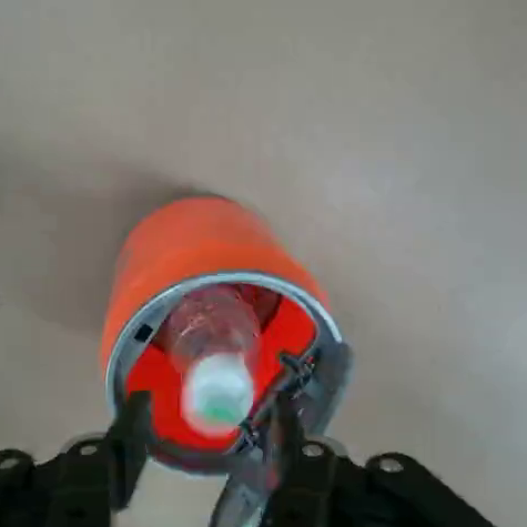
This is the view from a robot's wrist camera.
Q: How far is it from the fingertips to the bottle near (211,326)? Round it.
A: Roughly 10 centimeters.
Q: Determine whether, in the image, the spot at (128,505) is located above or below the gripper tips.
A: Below.
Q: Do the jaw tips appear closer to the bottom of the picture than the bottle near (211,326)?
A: Yes.
